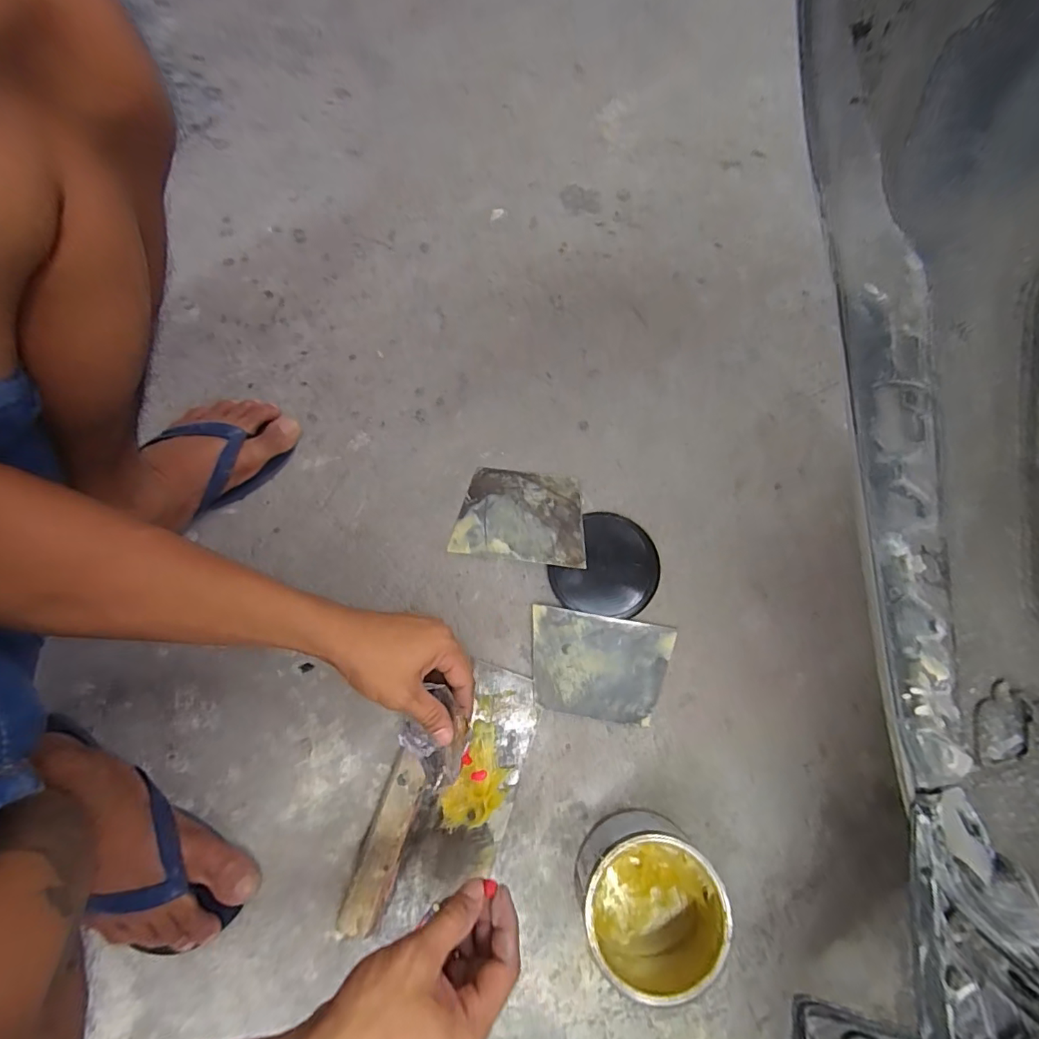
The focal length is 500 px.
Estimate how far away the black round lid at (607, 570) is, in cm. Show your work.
Opposite edges: (546, 569), (660, 568)
Actual span ≈ 11.8 cm
Apparent span = √((660 - 546)² + (569 - 568)²) = 114 px
Distance from the camera = focal length × actual span / apparent span = 500 × 11.8 / 114 = 51.8 cm
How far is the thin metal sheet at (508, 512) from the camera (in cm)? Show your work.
Opposite edges: (449, 537), (586, 555)
Actual span ≈ 14.8 cm
Apparent span = √((586 - 449)² + (555 - 537)²) = 138 px
Distance from the camera = focal length × actual span / apparent span = 500 × 14.8 / 138 = 53.6 cm
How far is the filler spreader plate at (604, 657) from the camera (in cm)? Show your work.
Opposite edges: (531, 647), (667, 672)
Actual span ≈ 13.6 cm
Apparent span = √((667 - 531)² + (672 - 647)²) = 138 px
Distance from the camera = focal length × actual span / apparent span = 500 × 13.6 / 138 = 49.3 cm
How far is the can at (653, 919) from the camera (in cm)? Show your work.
Opposite edges: (649, 809), (649, 1007)
Actual span ≈ 16.5 cm
Apparent span = 1007 - 809 = 198 px
Distance from the camera = focal length × actual span / apparent span = 500 × 16.5 / 198 = 41.7 cm
